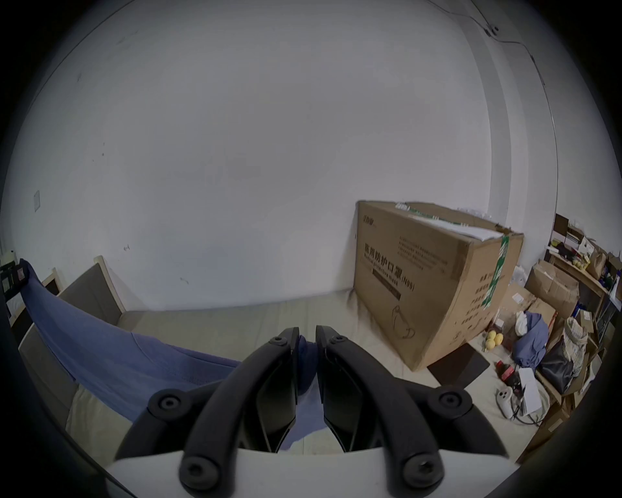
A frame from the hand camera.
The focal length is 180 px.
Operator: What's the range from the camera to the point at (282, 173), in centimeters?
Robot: 73.7 centimeters.
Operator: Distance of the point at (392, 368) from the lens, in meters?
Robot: 0.525 meters.
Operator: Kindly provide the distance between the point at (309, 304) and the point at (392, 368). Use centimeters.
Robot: 50.5 centimeters.
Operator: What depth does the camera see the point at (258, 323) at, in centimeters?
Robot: 77.6 centimeters.
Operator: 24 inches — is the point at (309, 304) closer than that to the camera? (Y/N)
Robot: N.
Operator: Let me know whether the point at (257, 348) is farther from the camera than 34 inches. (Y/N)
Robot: N.
